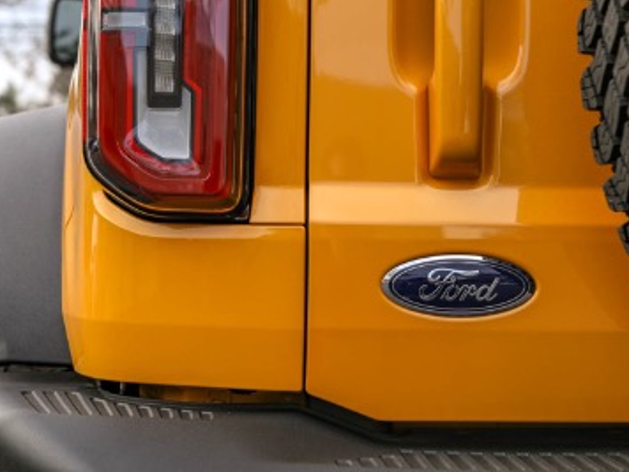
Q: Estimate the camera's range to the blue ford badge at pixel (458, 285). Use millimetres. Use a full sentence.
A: The z-distance from the camera to the blue ford badge at pixel (458, 285) is 1259mm.
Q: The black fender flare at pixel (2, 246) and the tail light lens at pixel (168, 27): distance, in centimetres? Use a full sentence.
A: The black fender flare at pixel (2, 246) and the tail light lens at pixel (168, 27) sit about 31.0cm from each other.
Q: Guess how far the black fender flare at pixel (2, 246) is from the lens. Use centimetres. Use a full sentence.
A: The camera is separated from the black fender flare at pixel (2, 246) by 144.3cm.
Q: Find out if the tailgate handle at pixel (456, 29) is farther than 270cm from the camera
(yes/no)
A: No
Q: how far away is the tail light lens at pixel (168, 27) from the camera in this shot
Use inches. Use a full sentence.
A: The estimated depth of the tail light lens at pixel (168, 27) from the camera is 49.8in.
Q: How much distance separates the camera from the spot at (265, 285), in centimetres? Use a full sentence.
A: The spot at (265, 285) is at a depth of 127.2cm.
